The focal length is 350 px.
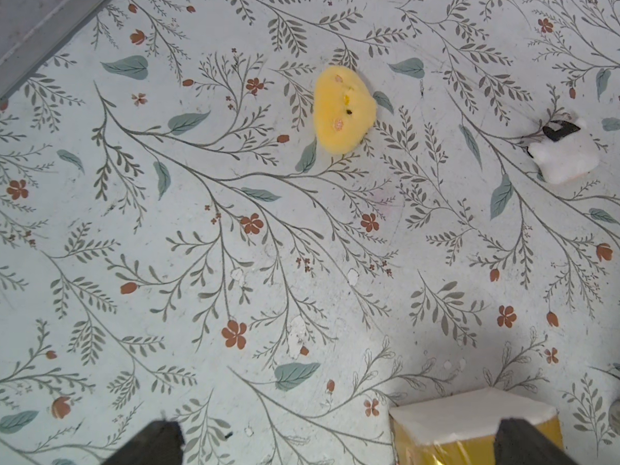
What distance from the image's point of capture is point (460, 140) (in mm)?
278

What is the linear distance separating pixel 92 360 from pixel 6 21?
27.7cm

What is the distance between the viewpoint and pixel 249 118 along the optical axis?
279 mm

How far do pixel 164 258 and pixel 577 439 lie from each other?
0.328 m

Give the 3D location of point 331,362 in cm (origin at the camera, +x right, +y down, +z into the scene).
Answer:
(1.6, 8.7, 24.4)

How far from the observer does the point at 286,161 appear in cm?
27.2

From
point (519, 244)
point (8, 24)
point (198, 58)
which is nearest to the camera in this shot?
point (519, 244)

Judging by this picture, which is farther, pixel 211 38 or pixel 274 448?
pixel 211 38

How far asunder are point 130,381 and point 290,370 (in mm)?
104

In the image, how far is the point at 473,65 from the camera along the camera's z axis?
292mm

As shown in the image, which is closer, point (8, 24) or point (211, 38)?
point (211, 38)

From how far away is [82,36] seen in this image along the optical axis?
0.951 ft

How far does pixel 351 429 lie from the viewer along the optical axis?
23.6cm

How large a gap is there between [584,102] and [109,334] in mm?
419

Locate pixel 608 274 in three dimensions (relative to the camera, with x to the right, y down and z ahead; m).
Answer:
(0.245, 0.033, 0.257)

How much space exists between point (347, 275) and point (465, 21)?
0.784ft

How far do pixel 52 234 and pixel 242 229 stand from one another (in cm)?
12.7

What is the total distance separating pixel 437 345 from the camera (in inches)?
9.70

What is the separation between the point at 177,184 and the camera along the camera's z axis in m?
0.268

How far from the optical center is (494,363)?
0.244 meters

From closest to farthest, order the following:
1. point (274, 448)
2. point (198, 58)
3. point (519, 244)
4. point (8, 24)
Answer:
point (274, 448) < point (519, 244) < point (198, 58) < point (8, 24)

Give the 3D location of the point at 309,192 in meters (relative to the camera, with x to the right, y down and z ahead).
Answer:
(0.000, -0.029, 0.268)
